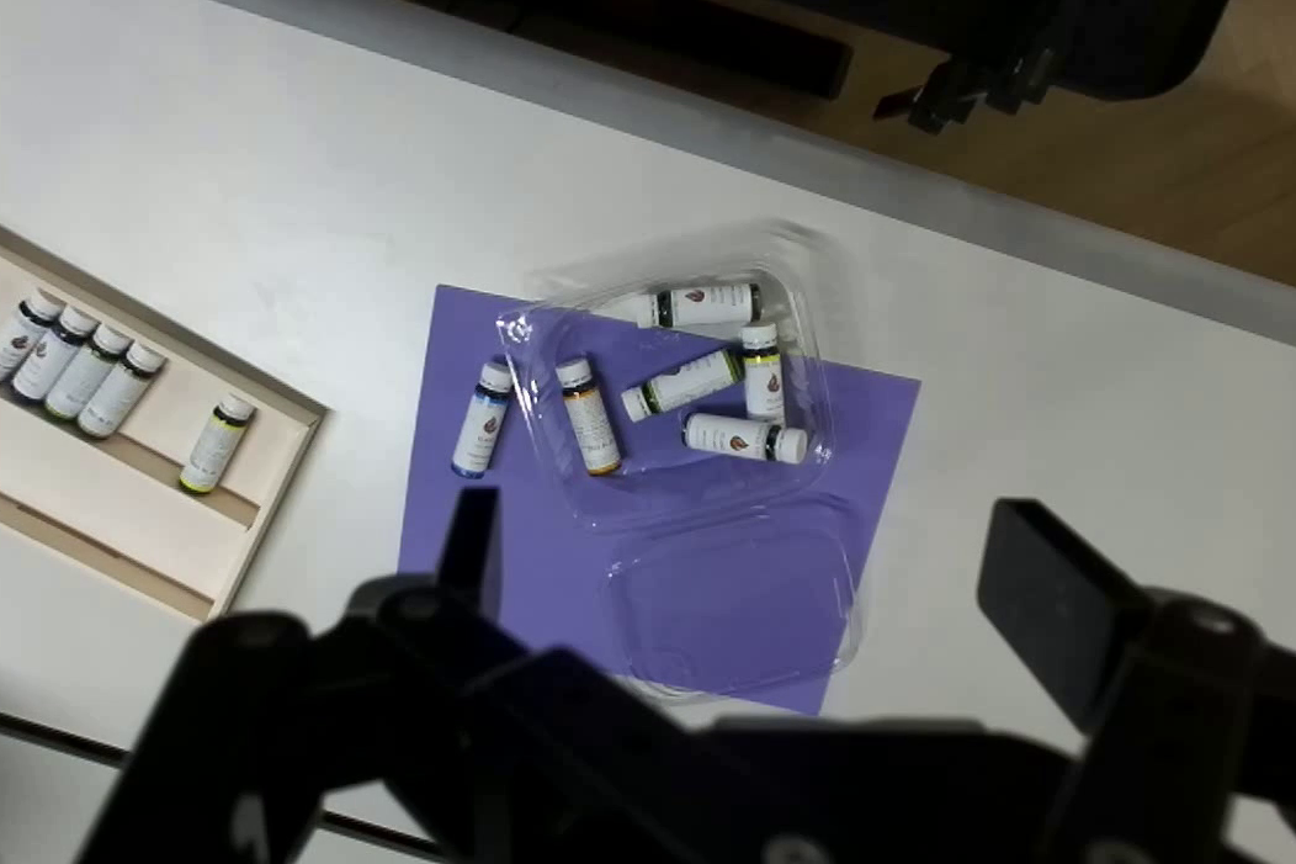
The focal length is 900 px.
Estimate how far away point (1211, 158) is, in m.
1.520
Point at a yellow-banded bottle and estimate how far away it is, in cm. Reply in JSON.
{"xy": [213, 445], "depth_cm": 61.6}
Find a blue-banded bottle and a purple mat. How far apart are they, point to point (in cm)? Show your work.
Blue-banded bottle: pixel (484, 422), depth ~ 60.0 cm
Purple mat: pixel (550, 579), depth ~ 65.2 cm
Difference across the image ~ 12.1 cm
Depth difference = 65.2 - 60.0 = 5.2 cm
Total distance = sqrt(difference across the image**2 + depth difference**2) = sqrt(12.1**2 + 5.2**2) = 13.2 cm
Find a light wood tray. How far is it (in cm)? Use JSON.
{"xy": [63, 545], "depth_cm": 65.4}
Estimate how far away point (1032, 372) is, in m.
0.596
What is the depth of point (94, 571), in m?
0.653
